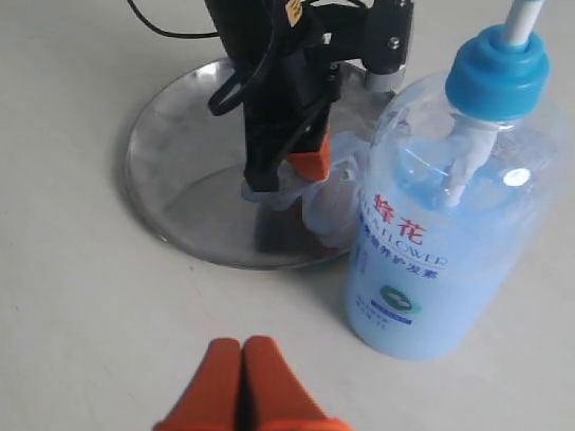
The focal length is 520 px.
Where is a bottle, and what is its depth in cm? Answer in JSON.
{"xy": [443, 242], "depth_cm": 24.2}
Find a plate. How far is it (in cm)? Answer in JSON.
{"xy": [184, 179], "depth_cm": 46.7}
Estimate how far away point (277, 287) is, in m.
0.40
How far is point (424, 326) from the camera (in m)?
0.31
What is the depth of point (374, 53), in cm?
33.7
